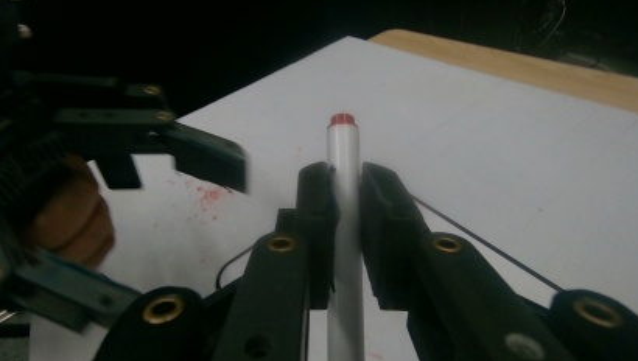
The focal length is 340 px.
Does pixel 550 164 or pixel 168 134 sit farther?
pixel 550 164

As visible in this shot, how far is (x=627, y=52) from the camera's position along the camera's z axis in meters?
1.406

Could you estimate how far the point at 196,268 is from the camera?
260 mm

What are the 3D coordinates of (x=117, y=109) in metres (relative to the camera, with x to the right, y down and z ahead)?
(-0.096, -0.034, 0.159)

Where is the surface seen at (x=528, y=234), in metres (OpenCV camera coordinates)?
(0.141, 0.036, 0.227)

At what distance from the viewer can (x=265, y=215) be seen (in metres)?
0.288

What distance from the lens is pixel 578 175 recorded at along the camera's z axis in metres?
0.256

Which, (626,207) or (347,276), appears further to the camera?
(626,207)

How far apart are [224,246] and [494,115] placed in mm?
278

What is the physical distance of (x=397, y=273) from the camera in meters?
0.076

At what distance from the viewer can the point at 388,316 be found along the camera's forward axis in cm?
20.0

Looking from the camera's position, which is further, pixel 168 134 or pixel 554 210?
pixel 554 210

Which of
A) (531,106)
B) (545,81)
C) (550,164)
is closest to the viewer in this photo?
(550,164)

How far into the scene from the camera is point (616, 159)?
260mm

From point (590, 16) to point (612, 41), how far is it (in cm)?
14.2

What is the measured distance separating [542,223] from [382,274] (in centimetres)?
20.8

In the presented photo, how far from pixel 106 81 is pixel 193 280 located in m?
0.154

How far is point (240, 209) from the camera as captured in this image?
0.300 metres

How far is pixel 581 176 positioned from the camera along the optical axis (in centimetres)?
25.5

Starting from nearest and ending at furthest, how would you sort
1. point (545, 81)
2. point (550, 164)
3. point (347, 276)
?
point (347, 276), point (550, 164), point (545, 81)

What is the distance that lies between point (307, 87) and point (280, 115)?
0.224ft

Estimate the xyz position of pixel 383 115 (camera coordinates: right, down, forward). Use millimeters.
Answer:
(69, -70, 365)

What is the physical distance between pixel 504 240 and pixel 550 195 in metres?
0.057
